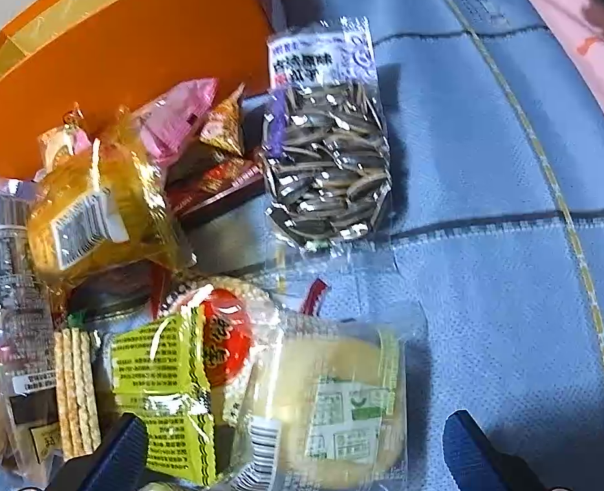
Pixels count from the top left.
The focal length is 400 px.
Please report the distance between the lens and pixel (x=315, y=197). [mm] 191
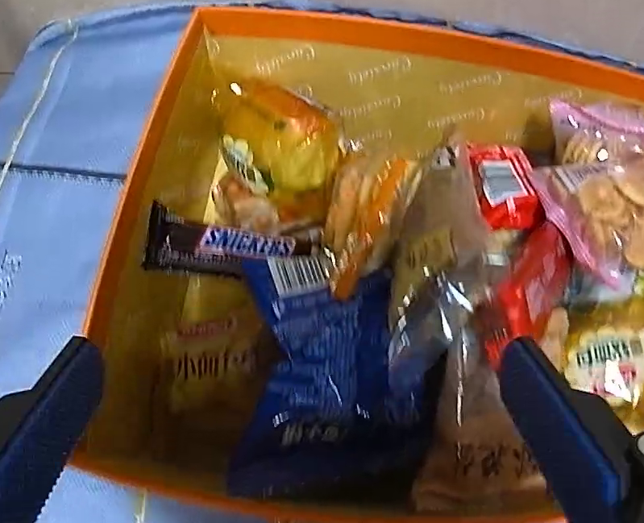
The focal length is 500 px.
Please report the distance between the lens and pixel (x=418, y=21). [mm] 325
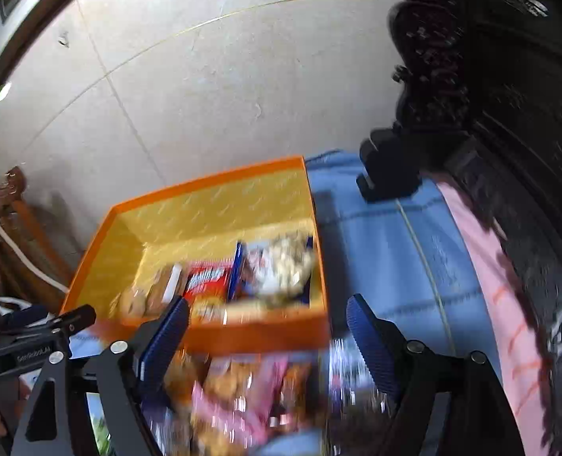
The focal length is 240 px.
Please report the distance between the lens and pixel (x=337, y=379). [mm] 177
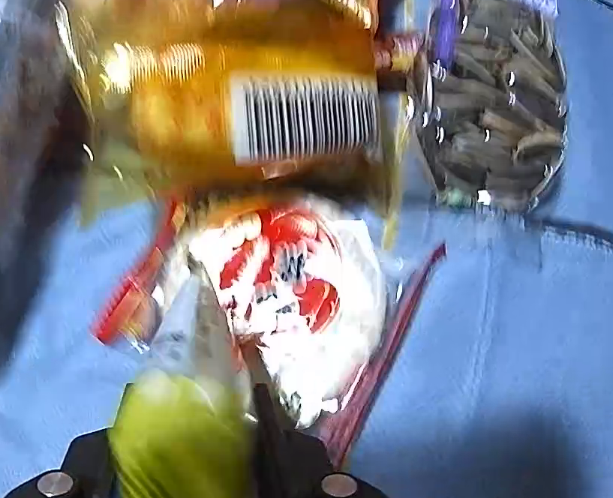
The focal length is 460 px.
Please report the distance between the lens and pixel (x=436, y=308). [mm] 152
